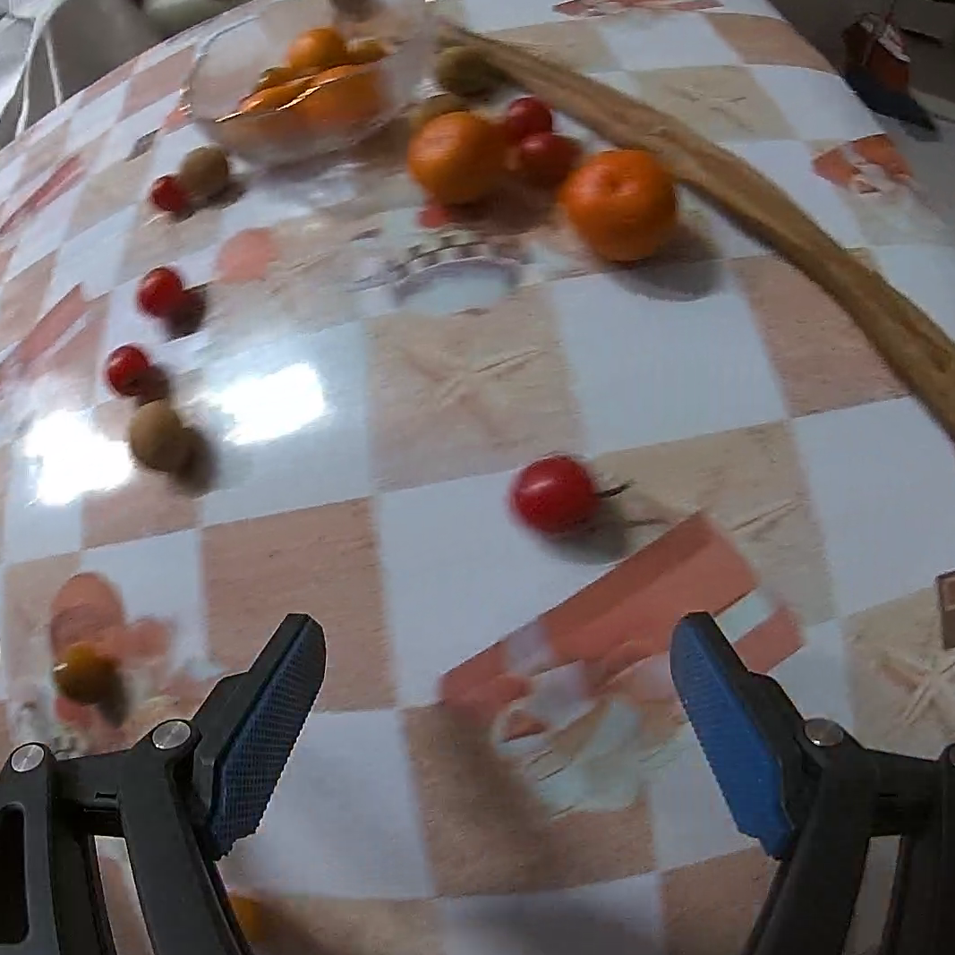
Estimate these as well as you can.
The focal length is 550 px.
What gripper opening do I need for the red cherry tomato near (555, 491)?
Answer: It measures about 0.024 m.
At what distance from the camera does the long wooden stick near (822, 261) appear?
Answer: Depth: 0.158 m.
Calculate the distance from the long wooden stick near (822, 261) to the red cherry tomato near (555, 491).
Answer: approx 0.128 m
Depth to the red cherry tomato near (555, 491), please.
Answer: Looks like 0.142 m.
